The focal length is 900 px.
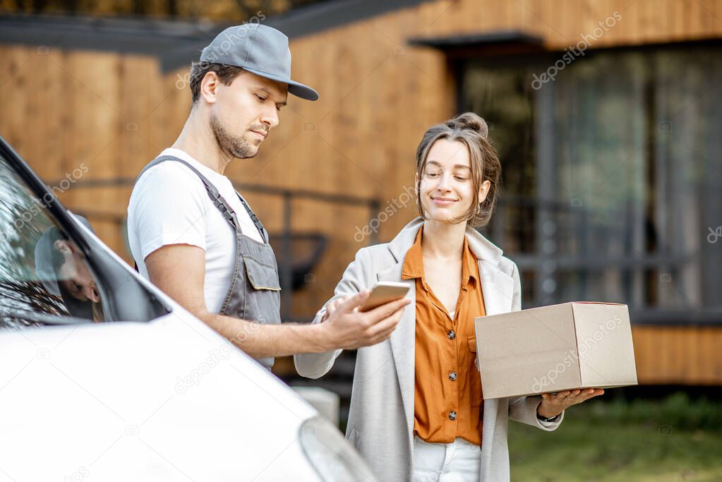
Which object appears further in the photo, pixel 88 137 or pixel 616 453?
pixel 88 137

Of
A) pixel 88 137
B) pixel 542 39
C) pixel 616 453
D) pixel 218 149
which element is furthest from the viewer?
pixel 88 137

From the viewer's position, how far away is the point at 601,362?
2740mm

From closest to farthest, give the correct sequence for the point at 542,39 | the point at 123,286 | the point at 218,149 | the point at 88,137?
the point at 123,286, the point at 218,149, the point at 542,39, the point at 88,137

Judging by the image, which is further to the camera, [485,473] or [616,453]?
[616,453]

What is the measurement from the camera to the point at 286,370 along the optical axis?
10461mm

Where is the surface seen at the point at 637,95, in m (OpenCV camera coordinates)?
(3.19, -1.68, 10.39)

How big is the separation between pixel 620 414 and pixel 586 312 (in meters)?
6.61

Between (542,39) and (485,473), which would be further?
(542,39)

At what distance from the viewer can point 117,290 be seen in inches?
86.2

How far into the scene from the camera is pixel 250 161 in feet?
39.0

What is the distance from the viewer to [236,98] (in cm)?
275

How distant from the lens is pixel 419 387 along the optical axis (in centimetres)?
293

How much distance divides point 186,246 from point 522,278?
8645 mm

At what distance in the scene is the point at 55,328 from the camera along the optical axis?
2000 mm

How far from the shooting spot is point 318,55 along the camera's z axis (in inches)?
456

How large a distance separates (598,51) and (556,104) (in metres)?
0.79

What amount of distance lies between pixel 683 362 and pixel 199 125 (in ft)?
26.1

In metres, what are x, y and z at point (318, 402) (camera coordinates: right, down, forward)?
(-0.32, 1.22, 6.77)

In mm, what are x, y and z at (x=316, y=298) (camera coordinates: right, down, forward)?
(-573, 746, 11602)

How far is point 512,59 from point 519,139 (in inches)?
38.1

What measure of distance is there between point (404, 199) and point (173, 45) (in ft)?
14.2

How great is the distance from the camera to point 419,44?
34.8 feet
